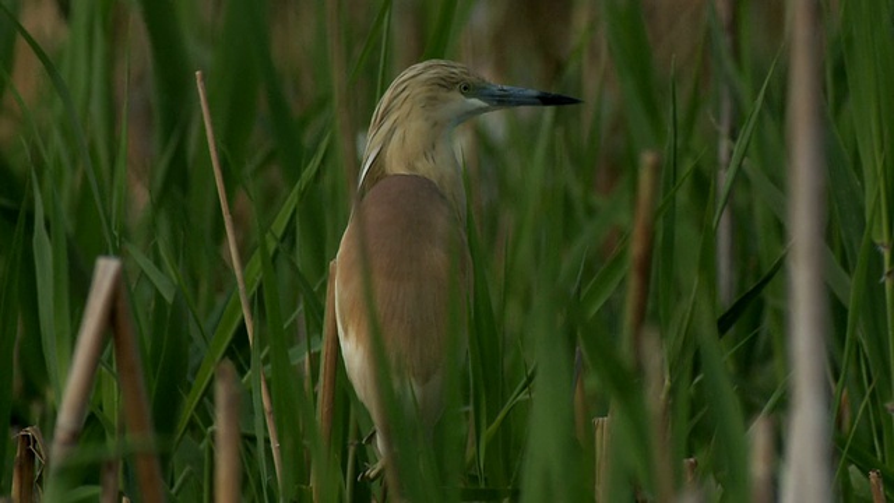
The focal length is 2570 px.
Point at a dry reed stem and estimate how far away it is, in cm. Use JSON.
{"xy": [238, 264], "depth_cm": 165.8}
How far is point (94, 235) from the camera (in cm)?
192.7
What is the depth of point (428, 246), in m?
1.728
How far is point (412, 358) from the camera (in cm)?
170.4
